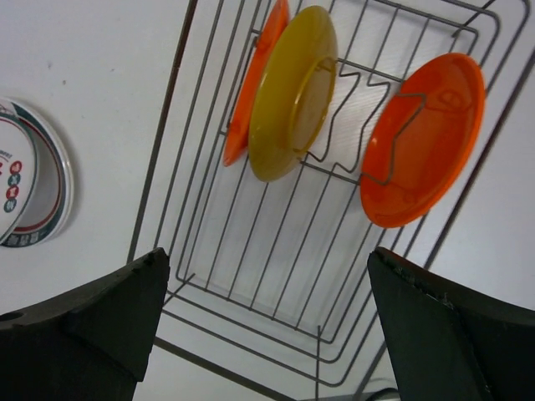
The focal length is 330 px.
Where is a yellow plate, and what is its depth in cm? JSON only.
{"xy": [296, 88], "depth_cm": 24.2}
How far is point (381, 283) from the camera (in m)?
0.13
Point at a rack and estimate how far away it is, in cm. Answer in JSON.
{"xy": [268, 256], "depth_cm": 40.0}
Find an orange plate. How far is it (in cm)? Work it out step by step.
Location: (424, 158)
Endpoints: (379, 225), (465, 55)
Span in pixels = √((465 − 379)² + (225 − 55)²) = 191 px
Real span ≈ 14.3 cm
Depth = focal length × real span / span in pixels = 330 × 14.3 / 191 = 24.7 cm
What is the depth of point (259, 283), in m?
0.41
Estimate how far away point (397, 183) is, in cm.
27.3
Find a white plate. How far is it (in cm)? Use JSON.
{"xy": [45, 216], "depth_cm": 43.1}
